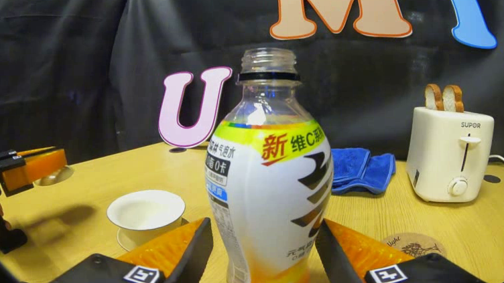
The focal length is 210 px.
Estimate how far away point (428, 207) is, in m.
0.265
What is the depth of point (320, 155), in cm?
9.5
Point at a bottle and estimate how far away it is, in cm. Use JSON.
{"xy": [268, 166], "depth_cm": 8.6}
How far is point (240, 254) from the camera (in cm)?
10.3
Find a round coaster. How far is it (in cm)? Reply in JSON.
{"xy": [417, 245], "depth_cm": 18.2}
